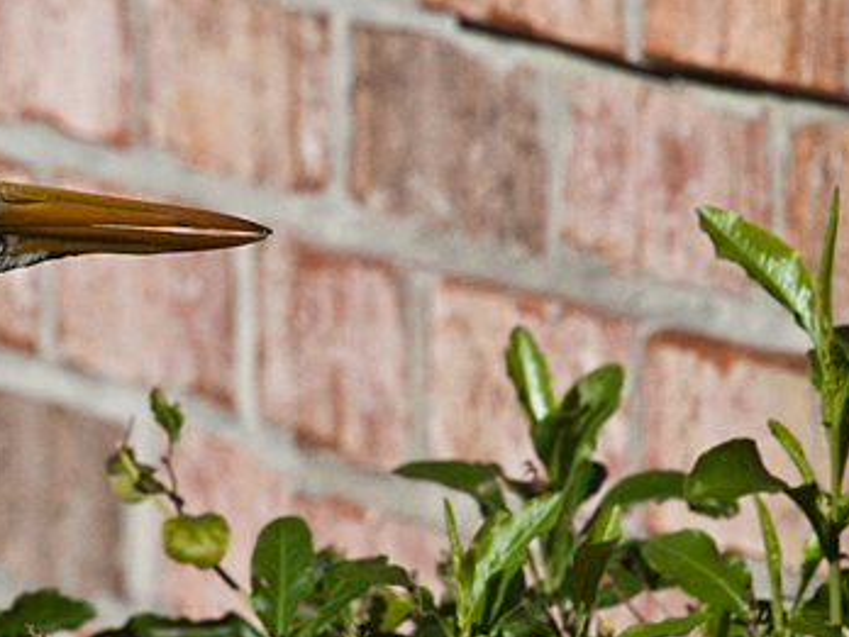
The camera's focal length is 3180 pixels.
- Which is further off, the green leaf at (764, 262) or the red brick at (335, 352)?
= red brick
